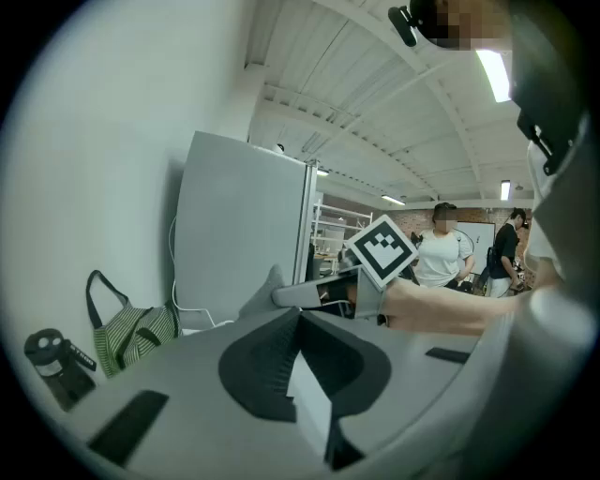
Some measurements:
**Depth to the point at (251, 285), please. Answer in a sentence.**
The point at (251, 285) is at a depth of 62 cm.

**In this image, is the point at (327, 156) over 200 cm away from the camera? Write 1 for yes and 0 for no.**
1

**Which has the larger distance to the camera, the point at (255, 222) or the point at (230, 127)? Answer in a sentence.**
Depth comparison of the point at (255, 222) and the point at (230, 127): the farther is the point at (230, 127).

